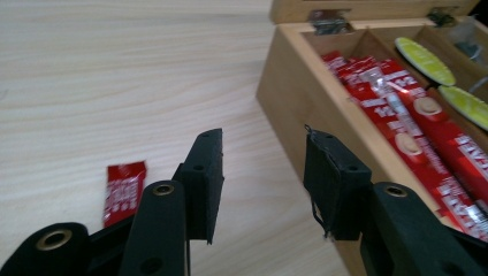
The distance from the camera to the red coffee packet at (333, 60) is 20cm.
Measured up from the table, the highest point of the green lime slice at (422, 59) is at 8cm.
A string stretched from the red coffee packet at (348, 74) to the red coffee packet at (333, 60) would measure 3cm.
